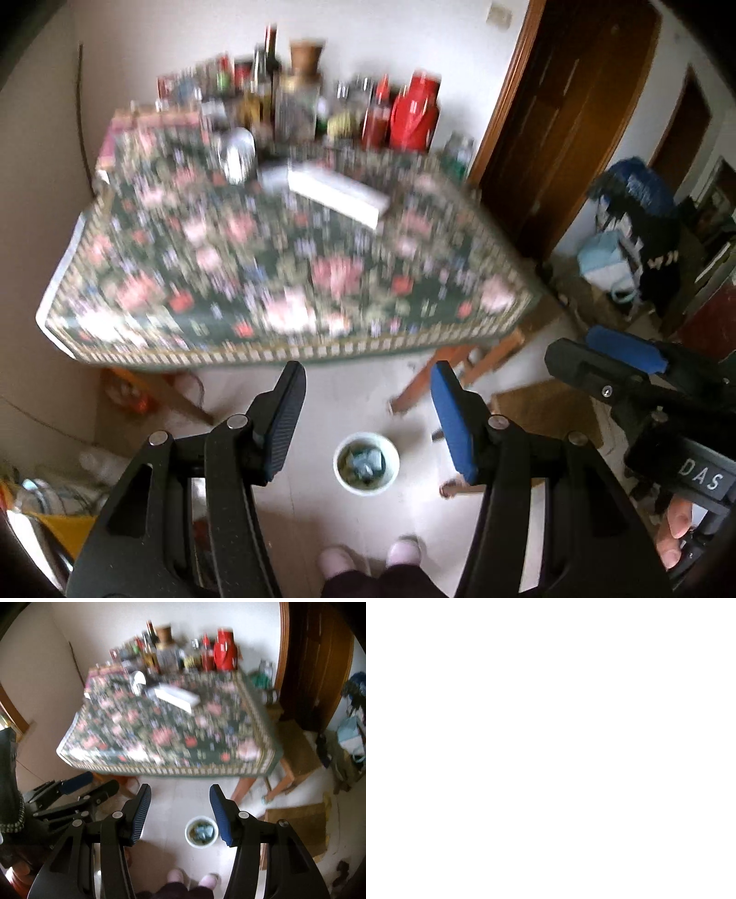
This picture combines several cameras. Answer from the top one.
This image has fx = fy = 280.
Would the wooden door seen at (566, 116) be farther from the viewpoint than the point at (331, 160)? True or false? true
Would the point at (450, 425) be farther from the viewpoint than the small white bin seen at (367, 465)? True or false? false
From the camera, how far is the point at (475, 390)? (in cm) 103.6 cm
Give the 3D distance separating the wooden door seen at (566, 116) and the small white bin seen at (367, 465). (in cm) 197.5 cm
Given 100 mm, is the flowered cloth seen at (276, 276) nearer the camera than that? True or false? false
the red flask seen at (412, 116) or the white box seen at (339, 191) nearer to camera the white box
